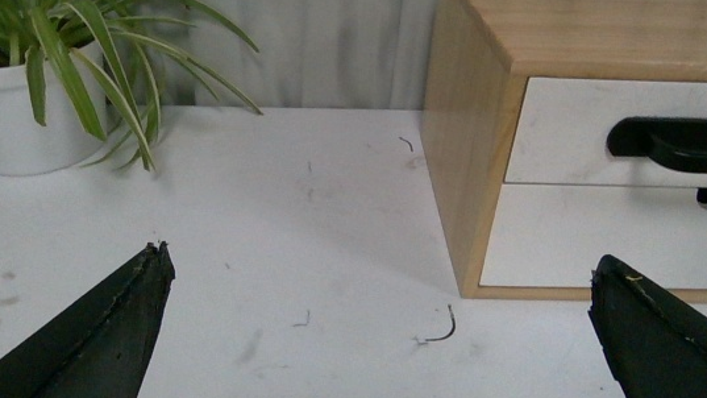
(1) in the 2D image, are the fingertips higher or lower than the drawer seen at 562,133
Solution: Lower.
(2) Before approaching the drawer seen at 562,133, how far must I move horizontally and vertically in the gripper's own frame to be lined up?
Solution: 14.7 centimetres to the right; 10.0 centimetres down.
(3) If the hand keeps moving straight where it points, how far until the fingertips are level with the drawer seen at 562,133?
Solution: 22.3 centimetres.
